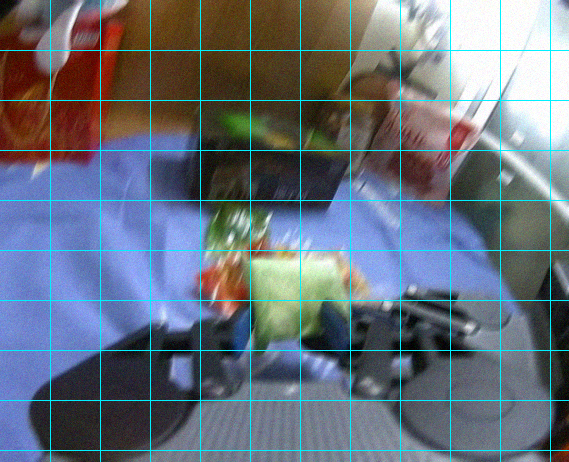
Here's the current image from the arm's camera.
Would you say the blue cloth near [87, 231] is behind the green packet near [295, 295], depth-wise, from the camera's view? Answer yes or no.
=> yes
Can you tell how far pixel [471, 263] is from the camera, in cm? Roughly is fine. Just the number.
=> 43
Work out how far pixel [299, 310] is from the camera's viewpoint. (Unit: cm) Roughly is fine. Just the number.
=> 14
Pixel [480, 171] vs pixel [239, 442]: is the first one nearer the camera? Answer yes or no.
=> no
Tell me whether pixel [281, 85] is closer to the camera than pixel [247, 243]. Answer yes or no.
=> no
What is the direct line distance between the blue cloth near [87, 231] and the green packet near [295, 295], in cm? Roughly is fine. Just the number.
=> 20
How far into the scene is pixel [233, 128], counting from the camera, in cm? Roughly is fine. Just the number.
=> 36
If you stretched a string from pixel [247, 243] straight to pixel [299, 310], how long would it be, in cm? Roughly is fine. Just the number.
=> 14
